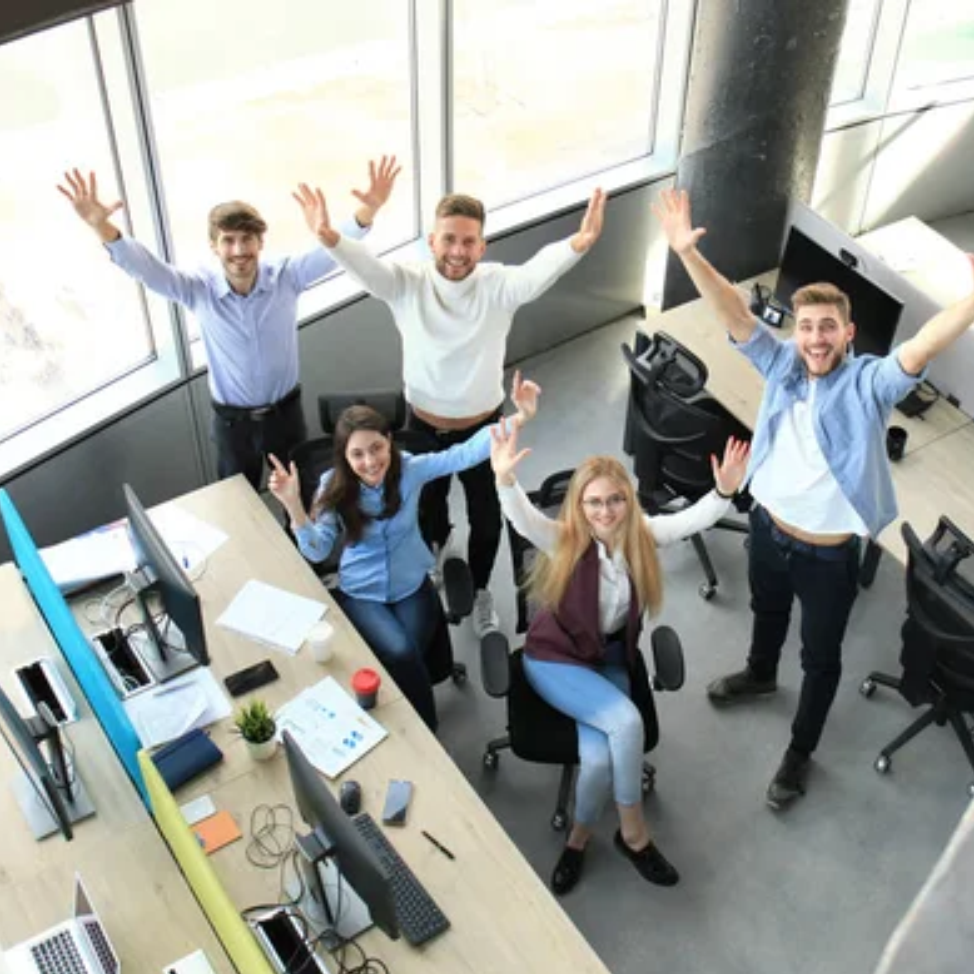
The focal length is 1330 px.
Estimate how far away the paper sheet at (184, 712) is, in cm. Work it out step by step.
Edge pixels: (132, 726), (223, 687)
Physical span across the line of sight ≈ 28.8 cm
Apparent span = √((223 − 132)² + (726 − 687)²) = 99 px
Depth = focal length × physical span ÷ apparent span = 1330 × 28.8 ÷ 99 = 386.9 cm
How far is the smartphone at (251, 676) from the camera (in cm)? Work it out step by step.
Edge pixels: (225, 689), (275, 668)
Physical span across the line of sight ≈ 16.3 cm
Apparent span = √((275 − 225)² + (689 − 668)²) = 54 px
Depth = focal length × physical span ÷ apparent span = 1330 × 16.3 ÷ 54 = 401.5 cm
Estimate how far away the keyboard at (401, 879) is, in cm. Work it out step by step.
Edge pixels: (352, 819), (438, 937)
Physical span across the line of sight ≈ 37.9 cm
Apparent span = √((438 − 352)² + (937 − 819)²) = 146 px
Depth = focal length × physical span ÷ apparent span = 1330 × 37.9 ÷ 146 = 345.3 cm
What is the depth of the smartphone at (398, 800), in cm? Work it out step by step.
Edge pixels: (403, 779), (392, 826)
Physical span across the line of sight ≈ 13.2 cm
Apparent span = √((403 − 392)² + (826 − 779)²) = 48 px
Depth = focal length × physical span ÷ apparent span = 1330 × 13.2 ÷ 48 = 365.8 cm
